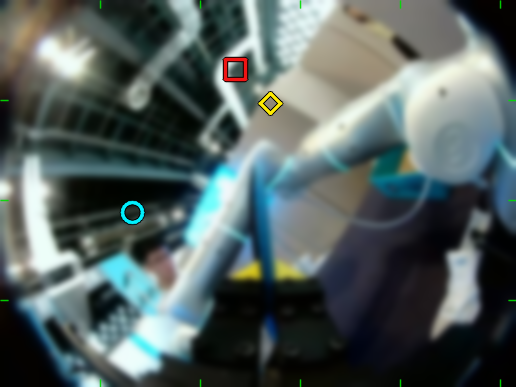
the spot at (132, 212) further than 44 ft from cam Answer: No
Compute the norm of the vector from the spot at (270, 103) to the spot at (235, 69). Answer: 22.8 ft
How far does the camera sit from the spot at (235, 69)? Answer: 20.2 ft
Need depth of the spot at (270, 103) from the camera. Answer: 5.3 ft
